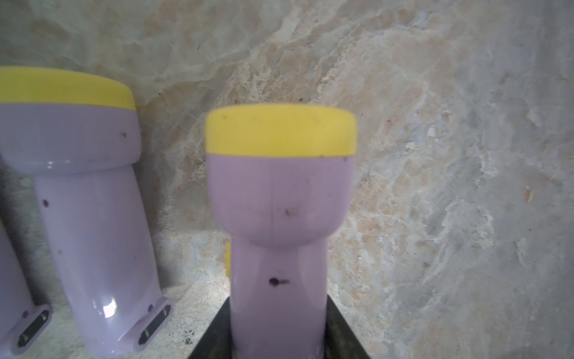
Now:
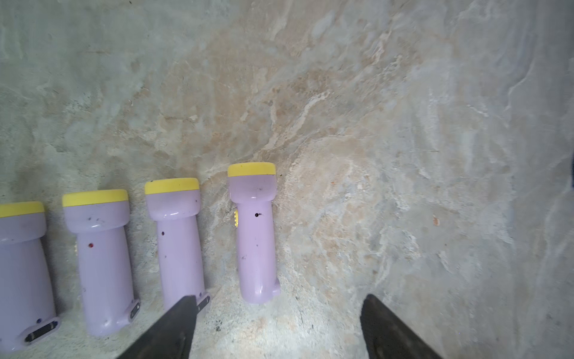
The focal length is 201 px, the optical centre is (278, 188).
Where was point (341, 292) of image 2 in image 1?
[375, 291]
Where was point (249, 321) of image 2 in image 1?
hidden
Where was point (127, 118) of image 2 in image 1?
out of view
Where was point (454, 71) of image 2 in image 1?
out of view
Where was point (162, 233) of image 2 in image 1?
[45, 204]
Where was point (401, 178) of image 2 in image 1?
[498, 122]
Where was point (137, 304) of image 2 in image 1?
[38, 316]
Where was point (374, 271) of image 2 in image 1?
[425, 264]
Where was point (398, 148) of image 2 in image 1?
[507, 68]
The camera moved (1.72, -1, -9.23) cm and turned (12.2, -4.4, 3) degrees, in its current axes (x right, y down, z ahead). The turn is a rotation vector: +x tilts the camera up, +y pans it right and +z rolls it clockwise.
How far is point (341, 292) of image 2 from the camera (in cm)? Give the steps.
Same point in image 1: (375, 291)
Lens distortion: small, but non-square pixels can throw off triangulation
Depth ≈ 21.3 cm
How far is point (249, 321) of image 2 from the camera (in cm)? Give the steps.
Same point in image 1: hidden, so can't triangulate
Depth ≈ 20.9 cm
